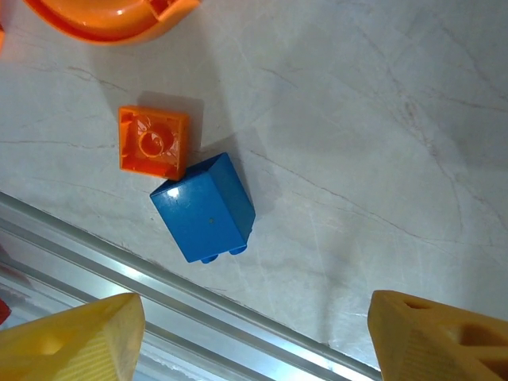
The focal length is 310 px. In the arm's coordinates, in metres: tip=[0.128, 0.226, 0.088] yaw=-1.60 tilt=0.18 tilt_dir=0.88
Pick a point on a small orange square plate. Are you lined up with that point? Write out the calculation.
Small orange square plate: at (153, 141)
Spot straight below the gripper: (275, 207)
Error right in the picture ~ -0.059 m
Error up in the picture ~ 0.036 m
Picture right, in the arm's axes = (cos(yaw), sin(yaw)) = (cos(-1.60), sin(-1.60)) = (-0.029, -1.000)
Picture up, in the arm's axes = (-sin(yaw), cos(yaw)) = (1.000, -0.029)
Move = error right * picture right + error up * picture up = -0.059 * (-0.029, -1.000) + 0.036 * (1.000, -0.029) = (0.038, 0.058) m
Goal = tip + move = (0.128, 0.226) + (0.038, 0.058) = (0.166, 0.284) m
Length of the move = sqrt(0.038**2 + 0.058**2) = 0.069 m
Lined up (within 0.02 m)? 0.069 >= 0.02, so no
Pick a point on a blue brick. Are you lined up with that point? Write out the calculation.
Blue brick: at (203, 208)
Spot straight below the gripper: (275, 207)
Error right in the picture ~ -0.029 m
Error up in the picture ~ 0.011 m
Picture right, in the arm's axes = (cos(yaw), sin(yaw)) = (cos(-1.60), sin(-1.60)) = (-0.029, -1.000)
Picture up, in the arm's axes = (-sin(yaw), cos(yaw)) = (1.000, -0.029)
Move = error right * picture right + error up * picture up = -0.029 * (-0.029, -1.000) + 0.011 * (1.000, -0.029) = (0.012, 0.029) m
Goal = tip + move = (0.128, 0.226) + (0.012, 0.029) = (0.140, 0.255) m
Length of the move = sqrt(0.012**2 + 0.029**2) = 0.031 m
Lined up (within 0.02 m)? 0.031 >= 0.02, so no
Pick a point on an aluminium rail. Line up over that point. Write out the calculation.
Aluminium rail: at (158, 278)
Spot straight below the gripper: (275, 207)
Error right in the picture ~ -0.075 m
Error up in the picture ~ -0.055 m
Picture right, in the arm's axes = (cos(yaw), sin(yaw)) = (cos(-1.60), sin(-1.60)) = (-0.029, -1.000)
Picture up, in the arm's axes = (-sin(yaw), cos(yaw)) = (1.000, -0.029)
Move = error right * picture right + error up * picture up = -0.075 * (-0.029, -1.000) + (-0.055) * (1.000, -0.029) = (-0.053, 0.077) m
Goal = tip + move = (0.128, 0.226) + (-0.053, 0.077) = (0.075, 0.303) m
Length of the move = sqrt((-0.053)**2 + 0.077**2) = 0.093 m
Lined up already (within 0.02 m)? 0.093 >= 0.02, so no
